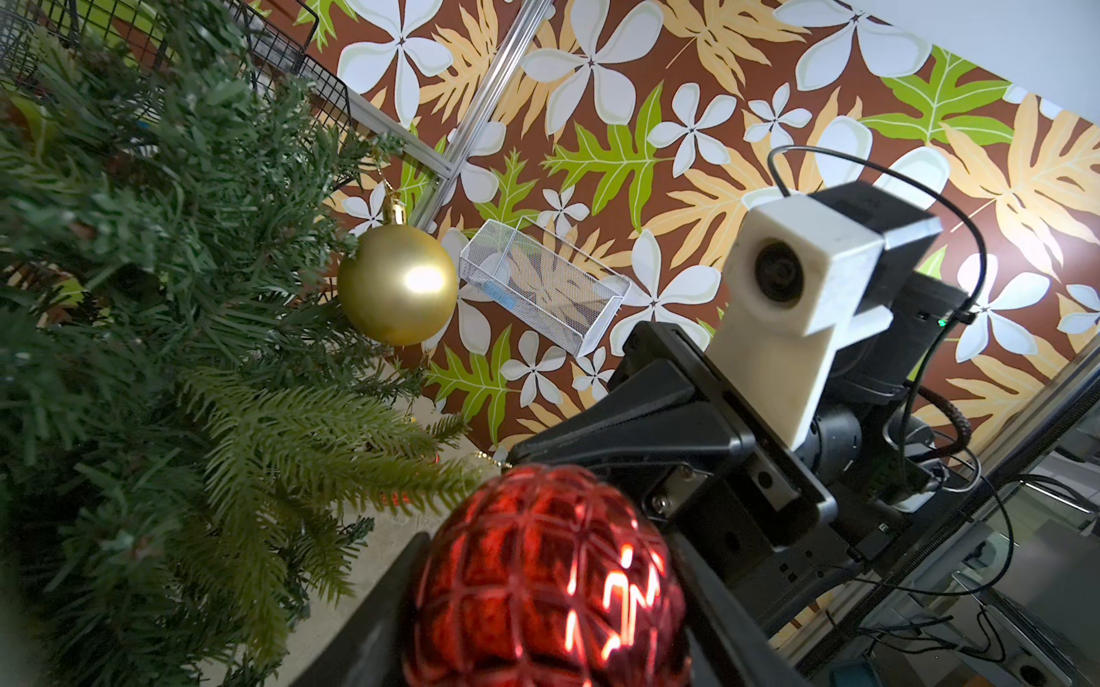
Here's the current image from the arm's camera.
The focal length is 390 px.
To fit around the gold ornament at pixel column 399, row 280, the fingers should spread 5.3 centimetres.
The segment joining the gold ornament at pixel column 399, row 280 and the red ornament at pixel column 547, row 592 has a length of 15.0 centimetres.
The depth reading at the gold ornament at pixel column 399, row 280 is 17.8 centimetres.
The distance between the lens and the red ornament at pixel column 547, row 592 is 6.0 centimetres.
